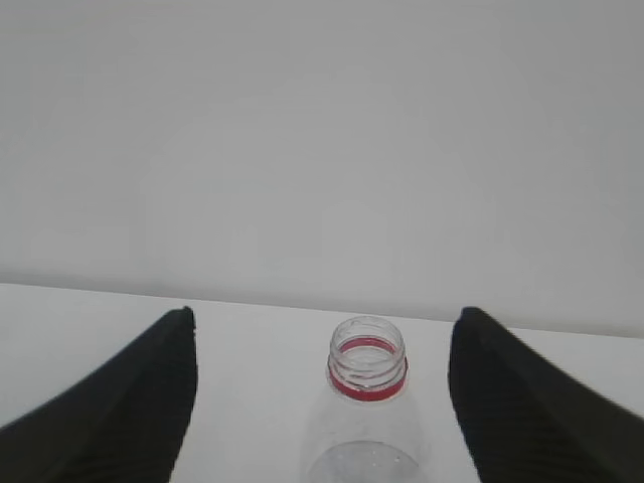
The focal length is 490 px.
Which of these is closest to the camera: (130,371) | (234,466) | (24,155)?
(130,371)

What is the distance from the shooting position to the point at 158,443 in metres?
0.089

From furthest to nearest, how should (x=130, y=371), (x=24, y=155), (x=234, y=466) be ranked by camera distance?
(x=24, y=155), (x=234, y=466), (x=130, y=371)

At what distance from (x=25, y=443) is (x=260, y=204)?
46.4cm

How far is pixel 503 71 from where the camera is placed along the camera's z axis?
42.7cm

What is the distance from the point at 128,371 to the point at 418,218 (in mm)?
445

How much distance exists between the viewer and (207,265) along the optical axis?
57.6cm

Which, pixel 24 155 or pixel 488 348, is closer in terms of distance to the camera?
pixel 488 348

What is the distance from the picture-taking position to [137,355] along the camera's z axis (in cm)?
8.9

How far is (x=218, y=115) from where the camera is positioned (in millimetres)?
481

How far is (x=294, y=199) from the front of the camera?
51.7cm

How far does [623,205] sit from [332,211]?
10.97 inches

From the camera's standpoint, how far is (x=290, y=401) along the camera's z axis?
17.30 inches

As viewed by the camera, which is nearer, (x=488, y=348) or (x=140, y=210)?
(x=488, y=348)

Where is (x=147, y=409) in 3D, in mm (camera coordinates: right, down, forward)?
(-30, 32, 85)

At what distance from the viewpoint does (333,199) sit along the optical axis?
1.676 ft

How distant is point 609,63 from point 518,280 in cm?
22.7

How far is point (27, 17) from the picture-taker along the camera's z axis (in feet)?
1.502

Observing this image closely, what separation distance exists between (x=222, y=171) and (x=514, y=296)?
13.39 inches

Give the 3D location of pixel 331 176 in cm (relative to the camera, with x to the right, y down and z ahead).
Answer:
(0.7, -4.7, 49.8)

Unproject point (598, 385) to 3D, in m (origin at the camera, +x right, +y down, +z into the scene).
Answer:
(0.251, 0.149, 0.456)

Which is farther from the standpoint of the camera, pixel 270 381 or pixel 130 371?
pixel 270 381

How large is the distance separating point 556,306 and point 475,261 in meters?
0.105
